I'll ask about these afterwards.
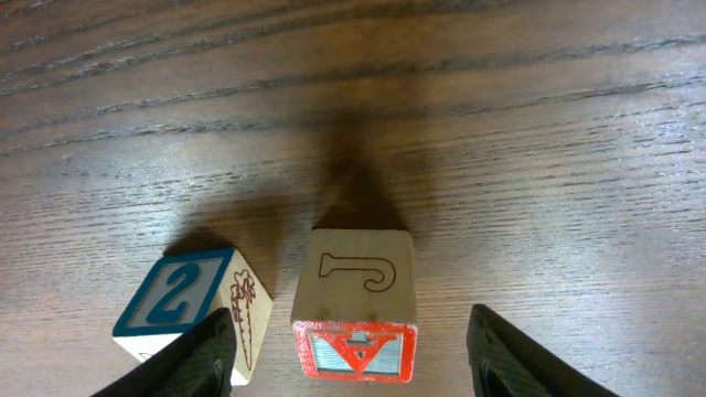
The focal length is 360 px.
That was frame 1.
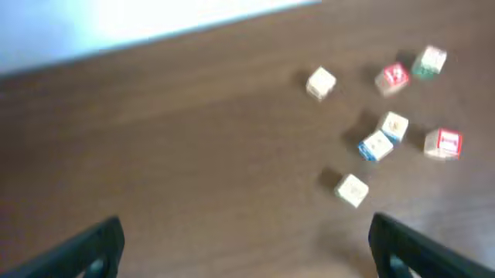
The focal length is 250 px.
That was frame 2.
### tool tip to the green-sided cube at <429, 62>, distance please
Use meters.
Estimated at 0.420 meters.

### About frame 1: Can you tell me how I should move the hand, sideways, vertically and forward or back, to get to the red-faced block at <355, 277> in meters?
0.001 meters right, 0.014 meters up and 0.002 meters forward from the fingertips.

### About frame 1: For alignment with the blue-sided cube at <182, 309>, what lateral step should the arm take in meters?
Should be 0.046 meters left.

